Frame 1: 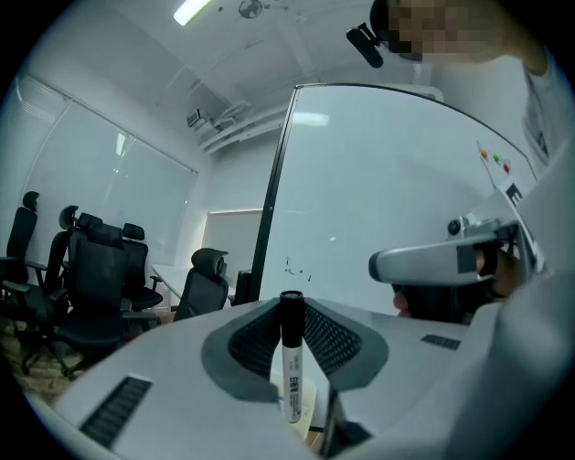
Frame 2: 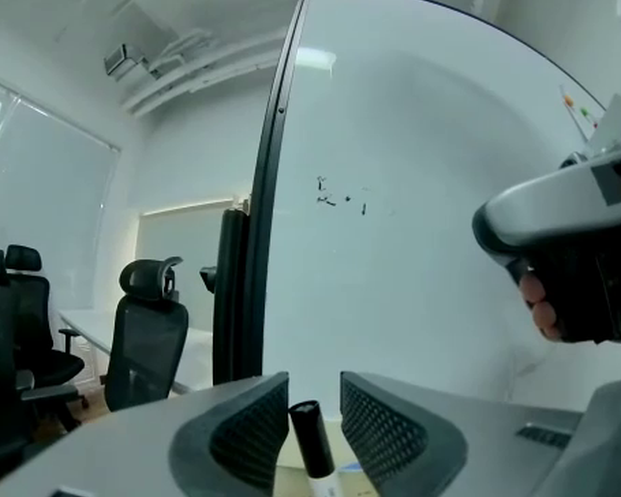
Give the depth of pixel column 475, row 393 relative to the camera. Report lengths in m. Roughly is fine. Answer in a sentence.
I'd estimate 0.12 meters.

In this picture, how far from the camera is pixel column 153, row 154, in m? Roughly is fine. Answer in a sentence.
It's about 1.80 meters away.

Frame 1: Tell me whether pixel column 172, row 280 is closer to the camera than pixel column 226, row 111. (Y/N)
Y

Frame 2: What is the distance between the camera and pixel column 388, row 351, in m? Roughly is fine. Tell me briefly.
Close to 0.14 meters.

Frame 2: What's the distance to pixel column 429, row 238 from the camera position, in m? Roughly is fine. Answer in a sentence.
It's 0.16 meters away.

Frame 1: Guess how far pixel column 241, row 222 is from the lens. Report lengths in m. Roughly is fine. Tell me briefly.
Looks like 1.80 meters.

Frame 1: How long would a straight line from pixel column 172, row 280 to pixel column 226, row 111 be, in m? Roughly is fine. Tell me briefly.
Around 2.45 meters, point to point.

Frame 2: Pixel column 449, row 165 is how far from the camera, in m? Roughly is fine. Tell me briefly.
Close to 0.17 meters.

